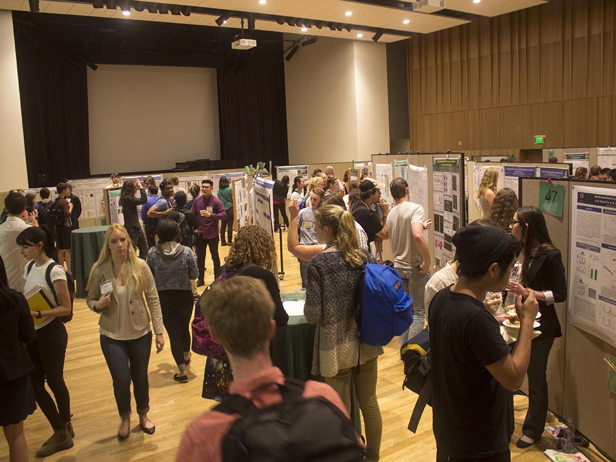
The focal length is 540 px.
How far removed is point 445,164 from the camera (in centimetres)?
530

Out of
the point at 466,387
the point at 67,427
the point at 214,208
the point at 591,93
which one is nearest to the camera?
the point at 466,387

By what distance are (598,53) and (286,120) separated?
10144mm

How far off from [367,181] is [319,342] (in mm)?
2470

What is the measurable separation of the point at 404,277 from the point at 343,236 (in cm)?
220

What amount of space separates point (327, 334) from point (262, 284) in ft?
5.16

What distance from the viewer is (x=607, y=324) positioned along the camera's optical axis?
3051mm

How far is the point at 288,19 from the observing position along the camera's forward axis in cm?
1330

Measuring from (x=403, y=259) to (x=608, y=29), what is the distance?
413 inches

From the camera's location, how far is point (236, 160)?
18.4 m

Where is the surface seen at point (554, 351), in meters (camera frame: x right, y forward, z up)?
(1.68, 3.68, -0.82)

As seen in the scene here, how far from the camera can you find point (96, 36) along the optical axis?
49.6ft

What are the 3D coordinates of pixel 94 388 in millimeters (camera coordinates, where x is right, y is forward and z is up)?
(-1960, 4938, -1449)

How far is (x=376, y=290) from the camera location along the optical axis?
2878 millimetres

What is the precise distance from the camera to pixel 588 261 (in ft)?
10.6

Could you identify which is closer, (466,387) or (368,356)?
(466,387)

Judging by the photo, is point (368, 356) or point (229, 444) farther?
point (368, 356)

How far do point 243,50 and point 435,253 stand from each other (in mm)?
13639

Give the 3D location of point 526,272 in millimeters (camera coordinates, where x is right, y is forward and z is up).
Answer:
(1326, 3290, -251)

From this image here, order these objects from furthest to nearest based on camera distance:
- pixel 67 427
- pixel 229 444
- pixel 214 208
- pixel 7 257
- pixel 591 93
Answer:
pixel 591 93
pixel 214 208
pixel 7 257
pixel 67 427
pixel 229 444

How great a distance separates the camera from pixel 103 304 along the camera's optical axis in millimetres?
3595

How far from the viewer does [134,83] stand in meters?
17.1

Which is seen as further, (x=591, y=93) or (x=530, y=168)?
(x=591, y=93)
